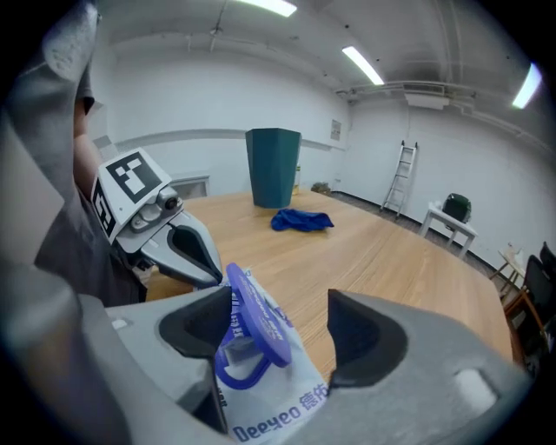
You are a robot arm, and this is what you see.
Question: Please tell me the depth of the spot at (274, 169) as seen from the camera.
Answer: 0.43 meters

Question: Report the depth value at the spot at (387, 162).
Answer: 2.63 meters

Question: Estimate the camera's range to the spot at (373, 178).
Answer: 3.06 meters

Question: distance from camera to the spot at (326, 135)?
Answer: 2.94 meters

